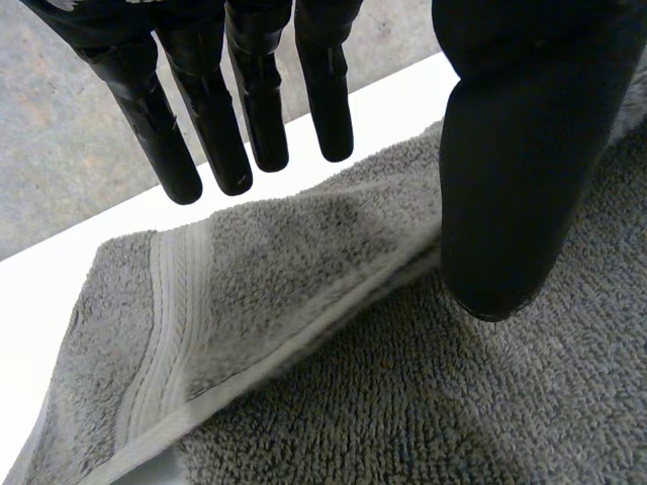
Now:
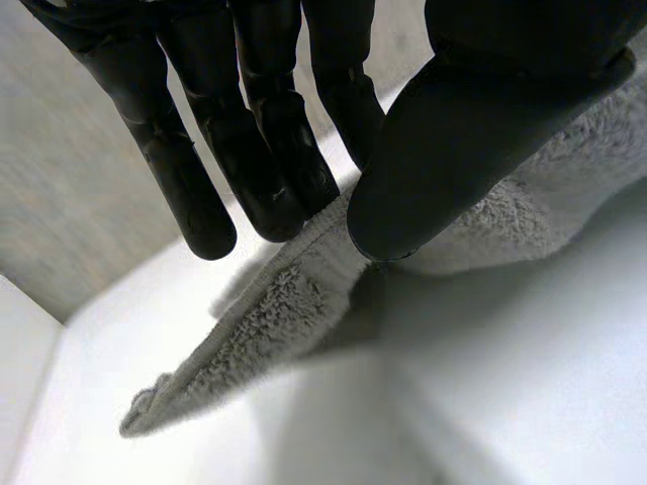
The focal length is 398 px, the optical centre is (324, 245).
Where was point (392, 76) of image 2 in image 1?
[369, 68]
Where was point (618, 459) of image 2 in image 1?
out of view
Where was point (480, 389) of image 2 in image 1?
out of view
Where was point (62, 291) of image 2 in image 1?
out of view
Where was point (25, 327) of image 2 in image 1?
out of view
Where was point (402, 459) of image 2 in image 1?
out of view
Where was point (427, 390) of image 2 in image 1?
out of view
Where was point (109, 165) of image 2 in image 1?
[2, 114]
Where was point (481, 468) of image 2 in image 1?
out of view
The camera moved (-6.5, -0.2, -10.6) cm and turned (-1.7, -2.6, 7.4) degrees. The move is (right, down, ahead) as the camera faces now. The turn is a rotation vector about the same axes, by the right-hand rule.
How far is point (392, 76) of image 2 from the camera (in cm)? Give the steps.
In image 1: (369, 68)
Lens distortion: small
Corrected for the turn = (369, 68) rotated by (1.7, 2.6, -7.4) degrees = (364, 47)
Disparity in y = 47 - 76 = -29 px
Pixels from centre = 47 - 245 = -198 px
Depth = (focal length * move down - pixels from centre * move ahead) / disparity = (398 * (-0.2) - (-198) * (-10.6)) / (-29) = (-79.6 - 2098.8) / (-29) = -2178.4 / (-29) = 75.1 cm
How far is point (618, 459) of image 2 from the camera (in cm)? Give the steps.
In image 1: out of view, so can't triangulate
Depth: about 16.0 cm
